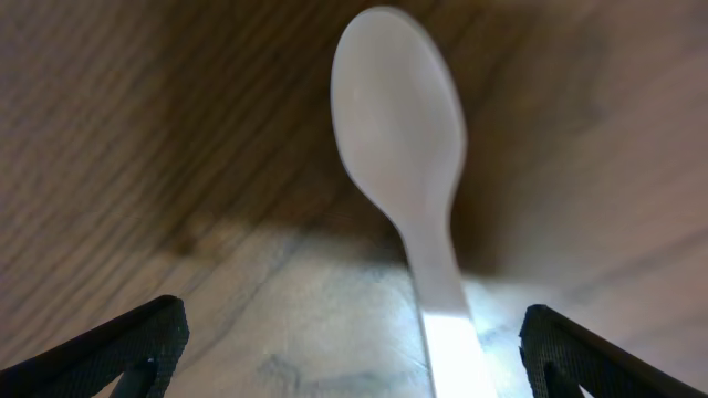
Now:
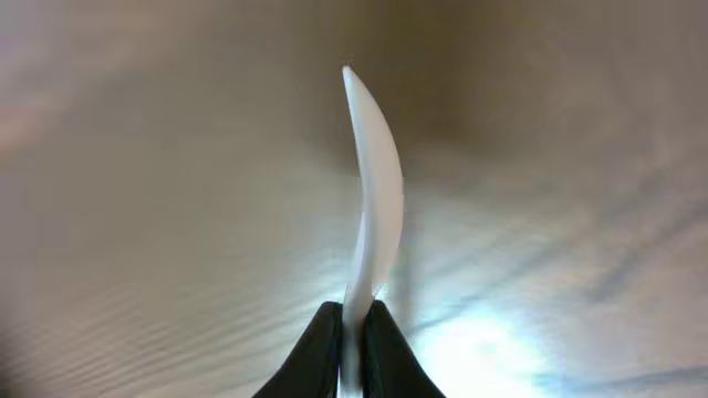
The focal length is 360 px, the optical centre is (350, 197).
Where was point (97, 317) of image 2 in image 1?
out of view
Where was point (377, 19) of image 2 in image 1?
out of view
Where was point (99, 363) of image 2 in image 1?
out of view
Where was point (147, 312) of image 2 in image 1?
out of view
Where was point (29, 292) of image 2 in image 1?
out of view
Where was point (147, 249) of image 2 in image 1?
out of view
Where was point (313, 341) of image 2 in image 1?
on the gripper
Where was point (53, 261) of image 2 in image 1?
out of view
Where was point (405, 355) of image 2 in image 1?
on the gripper
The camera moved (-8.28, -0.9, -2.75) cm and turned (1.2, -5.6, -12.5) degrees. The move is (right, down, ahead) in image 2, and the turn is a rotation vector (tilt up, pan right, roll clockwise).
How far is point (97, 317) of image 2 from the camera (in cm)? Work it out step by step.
Match in image 1: out of view, so can't triangulate
Depth by eye: about 19.5 cm
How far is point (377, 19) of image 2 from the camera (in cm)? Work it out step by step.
Match in image 1: out of view, so can't triangulate
Depth by eye: about 13.9 cm
